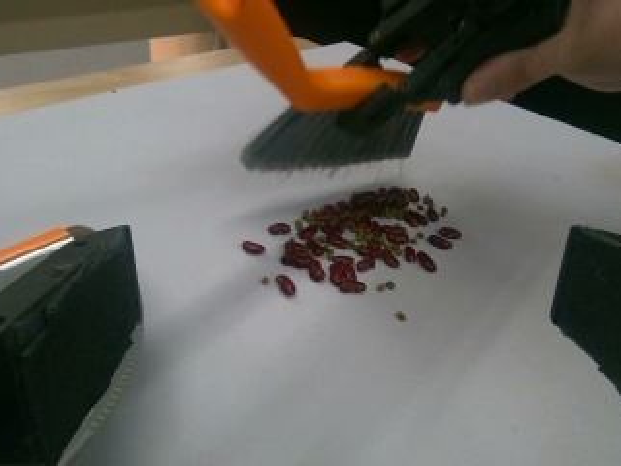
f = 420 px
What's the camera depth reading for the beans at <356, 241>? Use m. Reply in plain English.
Close to 0.290 m.
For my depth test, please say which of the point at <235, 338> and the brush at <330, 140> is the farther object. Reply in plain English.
The brush at <330, 140> is deeper.
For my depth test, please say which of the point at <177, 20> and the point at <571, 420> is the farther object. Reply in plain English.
The point at <177, 20>.
